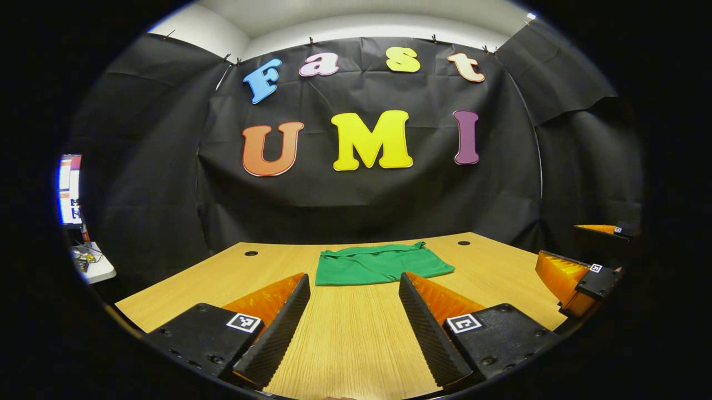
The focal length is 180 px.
(1) If you stretched a string from pixel (420, 149) straight to pixel (420, 185), how long would it be, in millimetres? Tell me briefly.
Solution: Around 178 mm, point to point.
(2) Is pixel (331, 106) more remote from the camera than pixel (383, 307)? True or false?
Solution: true
(3) Give me the depth of pixel (307, 223). [millimetres] Tell me briefly.
Solution: Approximately 740 mm.
(4) Roughly how far is pixel (260, 280) from pixel (217, 280) in the actual scene, in millimetres? Tell me briefly.
Solution: The distance is about 136 mm.
(5) Give the depth of pixel (260, 280) relative to the camera. [millimetres] Tell me briefly.
Solution: Maybe 377 mm.
(6) Is pixel (217, 280) farther from the camera than pixel (420, 149), or is it the other way around? Tell me briefly.
Solution: Pixel (420, 149) lies farther out.
(7) Say the depth of pixel (420, 185). [millimetres] Tell me briefly.
Solution: Roughly 721 mm from the viewpoint.
(8) How far from pixel (383, 307) is pixel (307, 223), in millimetres? Tell me briefly.
Solution: Estimated: 539 mm.
